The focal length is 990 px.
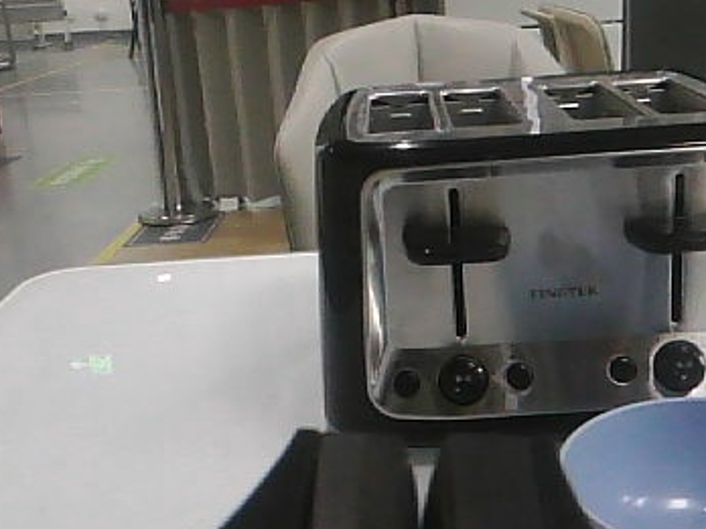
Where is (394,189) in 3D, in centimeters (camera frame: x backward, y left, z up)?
(-49.8, -2.1, 3.8)

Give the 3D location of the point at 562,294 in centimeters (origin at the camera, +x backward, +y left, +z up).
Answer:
(-51.4, -11.0, -1.6)

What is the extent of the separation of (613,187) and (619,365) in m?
0.096

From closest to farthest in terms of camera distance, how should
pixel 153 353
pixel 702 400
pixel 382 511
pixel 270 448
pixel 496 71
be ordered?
pixel 382 511
pixel 702 400
pixel 270 448
pixel 153 353
pixel 496 71

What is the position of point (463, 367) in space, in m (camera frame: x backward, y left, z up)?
(-0.522, -0.059, -0.055)

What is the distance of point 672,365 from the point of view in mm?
515

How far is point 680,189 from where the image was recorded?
1.622 feet

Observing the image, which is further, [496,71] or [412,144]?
[496,71]

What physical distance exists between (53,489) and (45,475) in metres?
0.019

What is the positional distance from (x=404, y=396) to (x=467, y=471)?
16.65 inches

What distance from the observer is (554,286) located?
1.684 ft

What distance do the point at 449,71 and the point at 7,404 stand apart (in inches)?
41.17

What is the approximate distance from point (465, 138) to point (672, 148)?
0.103m

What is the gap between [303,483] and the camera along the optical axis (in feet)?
0.340

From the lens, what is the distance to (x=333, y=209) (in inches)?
20.16

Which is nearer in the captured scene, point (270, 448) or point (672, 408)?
point (672, 408)

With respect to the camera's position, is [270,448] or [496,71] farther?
[496,71]

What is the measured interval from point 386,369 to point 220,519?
0.113m

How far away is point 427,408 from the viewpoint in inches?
20.68

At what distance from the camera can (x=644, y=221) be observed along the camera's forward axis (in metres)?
0.499

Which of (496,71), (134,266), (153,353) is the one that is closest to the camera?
(153,353)

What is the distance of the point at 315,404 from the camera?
62.4 cm

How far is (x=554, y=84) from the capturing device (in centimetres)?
67.0
